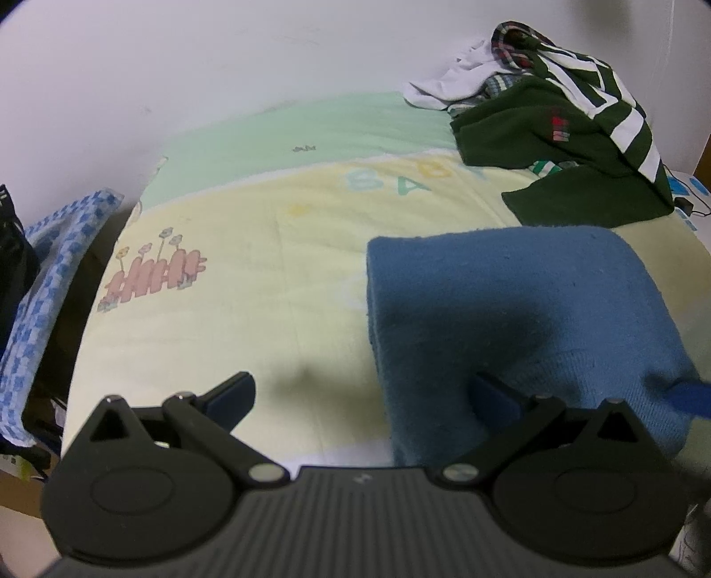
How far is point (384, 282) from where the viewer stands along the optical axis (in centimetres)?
15.4

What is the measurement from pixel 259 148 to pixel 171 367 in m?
0.325

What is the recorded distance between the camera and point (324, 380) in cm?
20.7

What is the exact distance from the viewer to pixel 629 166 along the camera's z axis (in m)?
0.326

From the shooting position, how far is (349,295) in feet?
0.819

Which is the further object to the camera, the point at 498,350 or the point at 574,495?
the point at 498,350

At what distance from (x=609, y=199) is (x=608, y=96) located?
0.608ft

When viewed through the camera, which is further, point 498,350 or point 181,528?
point 498,350

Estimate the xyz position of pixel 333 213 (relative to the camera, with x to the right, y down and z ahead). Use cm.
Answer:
(-3.1, -7.9, 31.2)

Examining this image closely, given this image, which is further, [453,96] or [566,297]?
[453,96]

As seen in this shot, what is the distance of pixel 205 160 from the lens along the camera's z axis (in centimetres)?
40.6

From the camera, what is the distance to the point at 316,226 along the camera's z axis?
0.988 feet

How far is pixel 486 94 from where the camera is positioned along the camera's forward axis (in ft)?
1.356

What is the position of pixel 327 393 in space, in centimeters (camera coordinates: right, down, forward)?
(-2.4, 6.1, 20.1)

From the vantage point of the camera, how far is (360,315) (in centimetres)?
23.8

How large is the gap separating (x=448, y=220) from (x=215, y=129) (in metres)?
0.435

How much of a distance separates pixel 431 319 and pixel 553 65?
470 millimetres
